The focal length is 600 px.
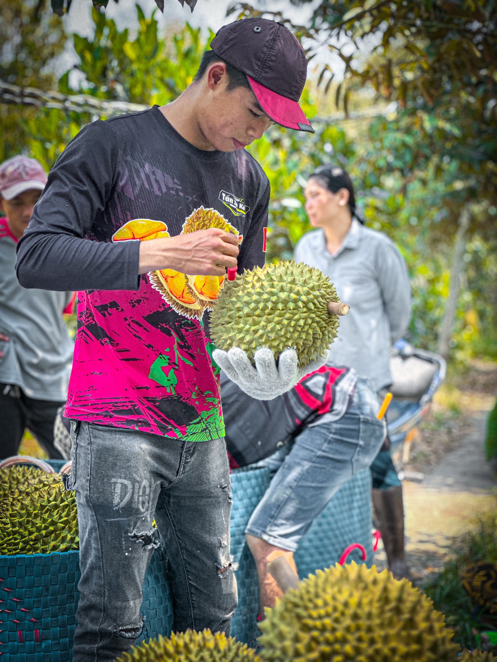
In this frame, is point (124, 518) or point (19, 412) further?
point (19, 412)

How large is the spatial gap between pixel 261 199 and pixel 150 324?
20.8 inches

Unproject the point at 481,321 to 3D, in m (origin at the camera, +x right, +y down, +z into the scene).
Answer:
(5.12, -0.21, 13.27)

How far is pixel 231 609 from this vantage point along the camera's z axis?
1541mm

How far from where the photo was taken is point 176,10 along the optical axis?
269 inches

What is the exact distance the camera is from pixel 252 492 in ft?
6.93

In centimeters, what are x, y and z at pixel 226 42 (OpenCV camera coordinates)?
(-5, -67, 141)

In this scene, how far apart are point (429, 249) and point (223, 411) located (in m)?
8.36

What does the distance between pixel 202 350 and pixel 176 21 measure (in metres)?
11.9

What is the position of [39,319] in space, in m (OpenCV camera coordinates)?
(-1.04, -0.06, 3.01)

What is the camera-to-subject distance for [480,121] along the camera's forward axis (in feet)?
11.8

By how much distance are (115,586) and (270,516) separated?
76 cm

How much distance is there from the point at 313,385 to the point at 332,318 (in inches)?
22.5

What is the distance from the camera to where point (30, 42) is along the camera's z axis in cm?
834

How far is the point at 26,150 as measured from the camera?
649 centimetres

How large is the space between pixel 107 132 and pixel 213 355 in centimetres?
56

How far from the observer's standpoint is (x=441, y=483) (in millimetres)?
5238

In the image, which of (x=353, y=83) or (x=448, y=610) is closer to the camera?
(x=448, y=610)

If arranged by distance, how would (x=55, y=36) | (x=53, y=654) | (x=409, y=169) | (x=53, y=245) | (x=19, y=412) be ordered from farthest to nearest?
(x=55, y=36), (x=409, y=169), (x=19, y=412), (x=53, y=654), (x=53, y=245)

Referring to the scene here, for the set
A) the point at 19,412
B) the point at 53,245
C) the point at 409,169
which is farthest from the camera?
the point at 409,169

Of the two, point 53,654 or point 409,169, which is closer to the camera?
point 53,654

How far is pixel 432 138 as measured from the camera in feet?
17.3

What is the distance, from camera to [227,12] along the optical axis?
7.86ft
